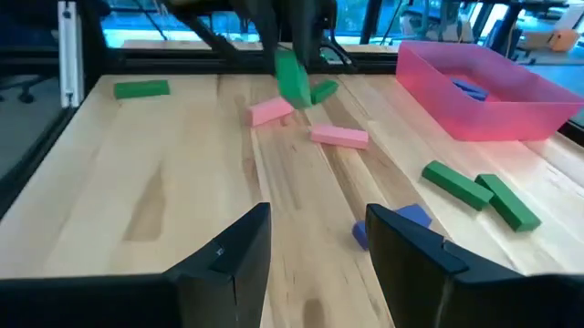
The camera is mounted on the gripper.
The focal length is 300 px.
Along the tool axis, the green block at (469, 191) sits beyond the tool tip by 20 cm.
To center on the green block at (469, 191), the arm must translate right.
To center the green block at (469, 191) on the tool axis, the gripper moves 18 cm to the right and 9 cm down.
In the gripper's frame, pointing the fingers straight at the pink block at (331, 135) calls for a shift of 3 cm to the right and 5 cm down.
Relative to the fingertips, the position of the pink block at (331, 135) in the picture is higher.
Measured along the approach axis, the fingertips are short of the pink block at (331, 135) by 28 cm.
